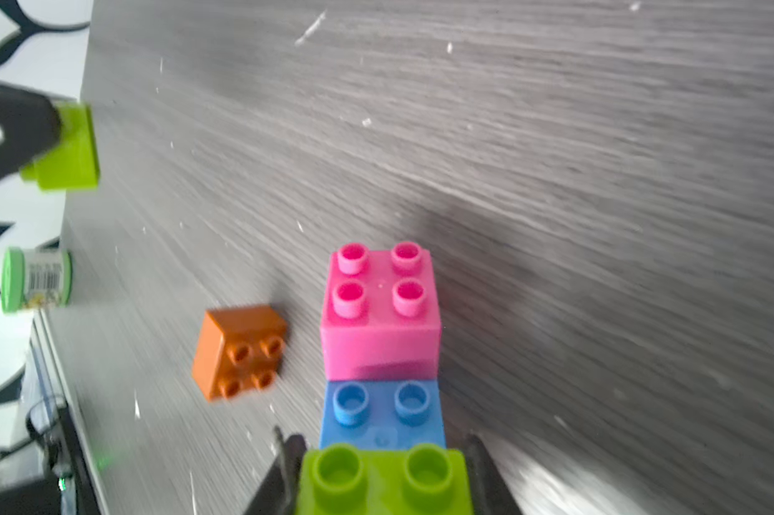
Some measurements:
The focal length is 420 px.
- A gripper starting at the camera moves straight at a fixed speed. Which of the longer blue brick at (374, 414) or the square orange plastic brick at (241, 341) takes less time to reach?
= the longer blue brick
- The square orange plastic brick at (241, 341) would linger in the frame longest under a pan in which direction, right or left?
= left
- If the square orange plastic brick at (241, 341) were pushed directly away from the longer blue brick at (374, 414), would it move to the left or right in the image?
= left
- Does the square orange plastic brick at (241, 341) fail to be farther from the camera than the longer blue brick at (374, 414)?
= no
